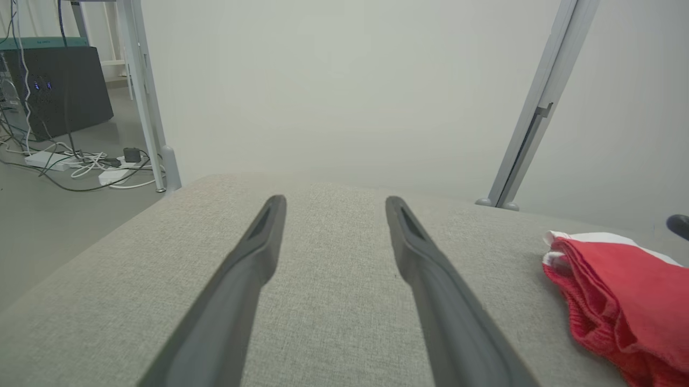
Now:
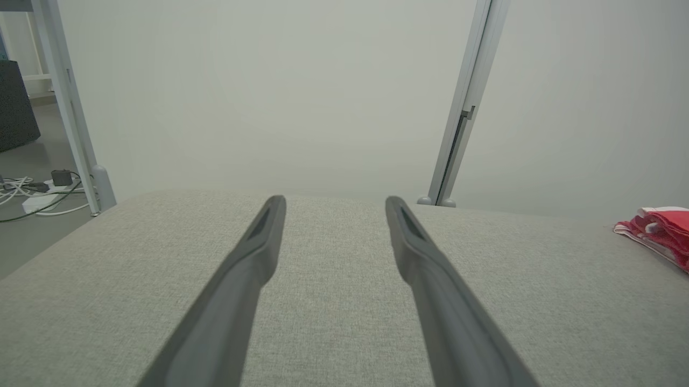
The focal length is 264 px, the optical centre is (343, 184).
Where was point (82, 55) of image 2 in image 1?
[158, 41]
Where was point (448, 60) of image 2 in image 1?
[527, 50]
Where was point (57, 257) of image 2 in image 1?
[142, 230]
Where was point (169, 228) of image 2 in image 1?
[242, 211]
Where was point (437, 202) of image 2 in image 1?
[498, 204]
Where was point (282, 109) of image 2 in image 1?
[342, 98]
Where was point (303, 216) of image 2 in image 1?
[369, 209]
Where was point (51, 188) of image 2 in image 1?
[123, 164]
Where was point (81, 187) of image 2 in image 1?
[149, 164]
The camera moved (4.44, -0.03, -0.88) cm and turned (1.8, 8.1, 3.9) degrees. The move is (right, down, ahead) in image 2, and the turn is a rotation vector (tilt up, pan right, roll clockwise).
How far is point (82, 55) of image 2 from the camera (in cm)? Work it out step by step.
Same point in image 1: (158, 41)
Lens distortion: too large to triangulate
Depth by eye: about 63.6 cm
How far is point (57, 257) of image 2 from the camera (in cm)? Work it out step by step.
Same point in image 1: (142, 230)
Lens distortion: too large to triangulate
Depth by eye: about 27.9 cm
